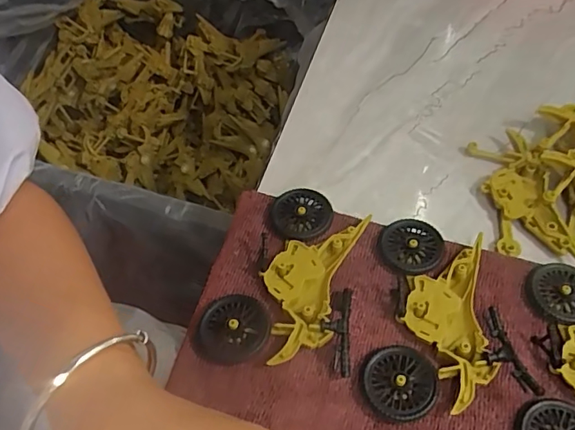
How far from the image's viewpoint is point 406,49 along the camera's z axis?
16.86 inches

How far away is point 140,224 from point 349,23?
260mm

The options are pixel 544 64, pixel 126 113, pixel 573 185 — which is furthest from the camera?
pixel 126 113

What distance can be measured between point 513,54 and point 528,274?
21.6 centimetres

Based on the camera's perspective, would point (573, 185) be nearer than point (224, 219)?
Yes

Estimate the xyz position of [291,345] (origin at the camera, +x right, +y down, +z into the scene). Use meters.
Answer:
(0.002, 0.068, 0.262)

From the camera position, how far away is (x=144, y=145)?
69.8cm

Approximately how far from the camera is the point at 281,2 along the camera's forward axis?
68.5 cm

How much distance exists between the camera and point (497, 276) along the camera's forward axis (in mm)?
299

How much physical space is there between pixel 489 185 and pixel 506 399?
137 millimetres

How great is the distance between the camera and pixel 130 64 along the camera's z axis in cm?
71.7

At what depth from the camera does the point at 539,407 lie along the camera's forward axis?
249mm

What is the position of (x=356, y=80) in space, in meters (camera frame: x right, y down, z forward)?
(0.056, -0.108, 0.408)

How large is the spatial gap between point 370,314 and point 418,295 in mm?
28

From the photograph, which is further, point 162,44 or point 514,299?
point 162,44

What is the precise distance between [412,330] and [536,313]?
73mm

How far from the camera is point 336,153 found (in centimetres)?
35.3

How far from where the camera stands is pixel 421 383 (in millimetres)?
253

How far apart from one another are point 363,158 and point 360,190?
0.096 ft

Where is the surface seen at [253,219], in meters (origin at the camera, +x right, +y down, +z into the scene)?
(-0.021, 0.003, 0.315)

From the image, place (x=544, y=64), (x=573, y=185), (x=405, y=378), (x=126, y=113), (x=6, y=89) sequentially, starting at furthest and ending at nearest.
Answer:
(x=126, y=113) → (x=544, y=64) → (x=573, y=185) → (x=6, y=89) → (x=405, y=378)

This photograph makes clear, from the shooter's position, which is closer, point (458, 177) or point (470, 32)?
point (458, 177)

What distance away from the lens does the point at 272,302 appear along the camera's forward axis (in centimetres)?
28.3
